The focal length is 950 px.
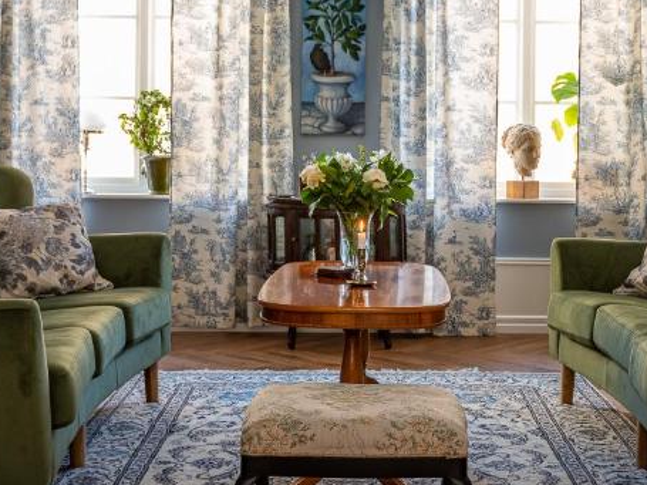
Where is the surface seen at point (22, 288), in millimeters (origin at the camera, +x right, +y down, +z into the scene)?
(-1132, 164, 3662)

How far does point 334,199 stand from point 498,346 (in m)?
2.26

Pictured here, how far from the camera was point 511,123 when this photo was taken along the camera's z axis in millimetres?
5674

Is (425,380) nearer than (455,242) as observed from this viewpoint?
Yes

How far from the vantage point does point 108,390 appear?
3226 millimetres

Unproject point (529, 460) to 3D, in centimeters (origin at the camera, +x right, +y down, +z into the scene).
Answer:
(70, 73, 326)

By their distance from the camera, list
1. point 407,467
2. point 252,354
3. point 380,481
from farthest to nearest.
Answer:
point 252,354 > point 380,481 > point 407,467

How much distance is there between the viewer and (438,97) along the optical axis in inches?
213

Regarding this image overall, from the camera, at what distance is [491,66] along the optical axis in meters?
5.36

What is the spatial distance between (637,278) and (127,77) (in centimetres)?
336

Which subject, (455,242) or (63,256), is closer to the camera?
(63,256)

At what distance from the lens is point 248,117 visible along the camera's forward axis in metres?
5.45

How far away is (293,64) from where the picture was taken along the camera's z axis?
5.49 m

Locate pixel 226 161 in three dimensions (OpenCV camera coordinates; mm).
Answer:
(-551, -469, 5447)

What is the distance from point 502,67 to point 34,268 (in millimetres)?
3120

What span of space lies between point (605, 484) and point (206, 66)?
337 centimetres

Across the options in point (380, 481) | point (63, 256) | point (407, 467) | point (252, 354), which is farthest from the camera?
point (252, 354)

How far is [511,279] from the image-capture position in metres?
5.55

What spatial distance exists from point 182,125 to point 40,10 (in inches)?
41.7

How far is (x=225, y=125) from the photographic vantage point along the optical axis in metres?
5.44

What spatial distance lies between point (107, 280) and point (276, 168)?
1.75m

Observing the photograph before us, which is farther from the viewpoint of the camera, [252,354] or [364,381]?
[252,354]

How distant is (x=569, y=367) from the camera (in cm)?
378
